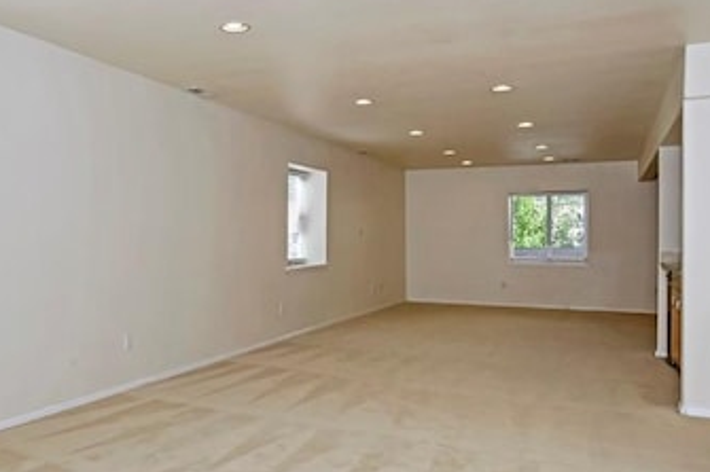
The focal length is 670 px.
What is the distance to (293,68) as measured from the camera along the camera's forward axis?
16.6 feet

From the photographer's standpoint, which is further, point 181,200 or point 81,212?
point 181,200

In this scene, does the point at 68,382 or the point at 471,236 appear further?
the point at 471,236

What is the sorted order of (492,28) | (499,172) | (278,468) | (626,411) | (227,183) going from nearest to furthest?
(278,468) < (492,28) < (626,411) < (227,183) < (499,172)

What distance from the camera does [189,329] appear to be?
5794mm

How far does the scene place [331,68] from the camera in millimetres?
5100

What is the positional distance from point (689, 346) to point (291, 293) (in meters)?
4.14

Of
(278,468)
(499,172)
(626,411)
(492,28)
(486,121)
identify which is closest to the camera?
(278,468)

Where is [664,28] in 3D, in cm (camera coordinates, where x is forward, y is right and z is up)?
(449, 181, 124)

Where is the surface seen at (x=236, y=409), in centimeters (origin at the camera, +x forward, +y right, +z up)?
(453, -83, -120)

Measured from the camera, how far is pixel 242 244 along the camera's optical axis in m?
6.70

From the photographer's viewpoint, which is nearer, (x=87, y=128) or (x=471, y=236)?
(x=87, y=128)

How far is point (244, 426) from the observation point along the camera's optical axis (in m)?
4.14

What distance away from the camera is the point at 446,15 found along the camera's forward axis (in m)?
3.99

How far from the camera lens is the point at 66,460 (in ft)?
10.9

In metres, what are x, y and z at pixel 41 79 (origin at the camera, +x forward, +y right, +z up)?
(4.12, -2.04, 1.03)

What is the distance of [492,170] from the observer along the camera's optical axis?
1263 cm

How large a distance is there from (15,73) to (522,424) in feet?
12.9

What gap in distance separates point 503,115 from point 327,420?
418cm

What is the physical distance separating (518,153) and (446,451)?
748cm

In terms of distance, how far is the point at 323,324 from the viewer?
8.92m

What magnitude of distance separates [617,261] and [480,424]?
8.37m

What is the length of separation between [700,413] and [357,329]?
4.39 meters
